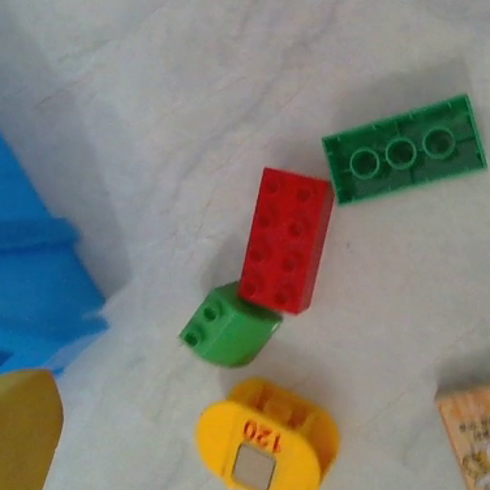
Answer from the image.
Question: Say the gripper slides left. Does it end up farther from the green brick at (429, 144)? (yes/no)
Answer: Yes

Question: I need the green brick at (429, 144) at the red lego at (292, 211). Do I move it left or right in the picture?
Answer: Left

